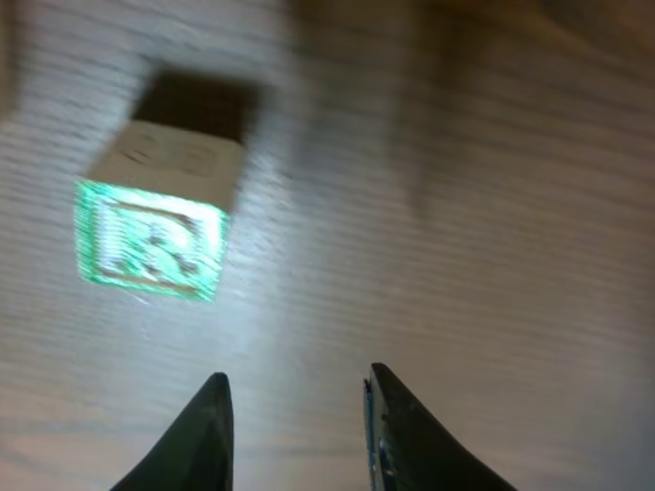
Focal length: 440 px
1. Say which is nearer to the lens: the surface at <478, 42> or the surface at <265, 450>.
The surface at <478, 42>
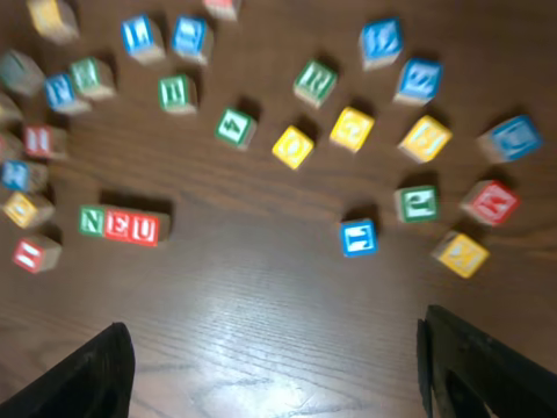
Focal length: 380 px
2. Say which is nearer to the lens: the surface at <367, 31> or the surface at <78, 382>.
The surface at <78, 382>
